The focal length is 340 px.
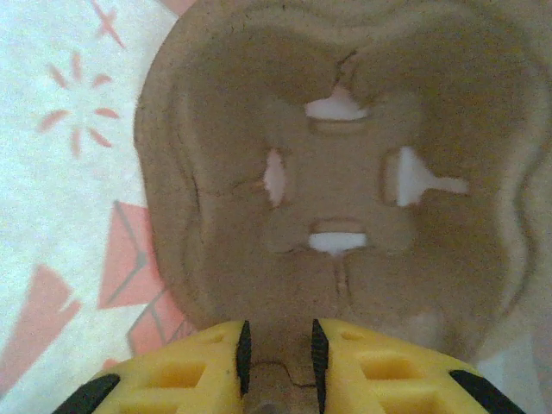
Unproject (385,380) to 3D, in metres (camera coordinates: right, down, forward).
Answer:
(0.019, 0.031, 0.060)

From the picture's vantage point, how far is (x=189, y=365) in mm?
70

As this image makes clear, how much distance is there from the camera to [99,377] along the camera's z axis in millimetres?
62

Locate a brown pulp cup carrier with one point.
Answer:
[345,155]

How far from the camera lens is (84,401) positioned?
0.181 feet

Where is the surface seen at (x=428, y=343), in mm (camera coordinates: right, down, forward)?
(47, 43, 105)

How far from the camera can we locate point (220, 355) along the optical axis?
0.070 meters

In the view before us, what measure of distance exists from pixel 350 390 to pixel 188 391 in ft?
0.093

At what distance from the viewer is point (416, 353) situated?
0.070 meters

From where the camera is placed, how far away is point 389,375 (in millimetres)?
72

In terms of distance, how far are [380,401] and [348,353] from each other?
0.57 inches

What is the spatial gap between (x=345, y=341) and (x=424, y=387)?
0.067 feet

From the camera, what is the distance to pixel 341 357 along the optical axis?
0.069 meters

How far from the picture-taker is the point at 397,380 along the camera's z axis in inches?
2.37
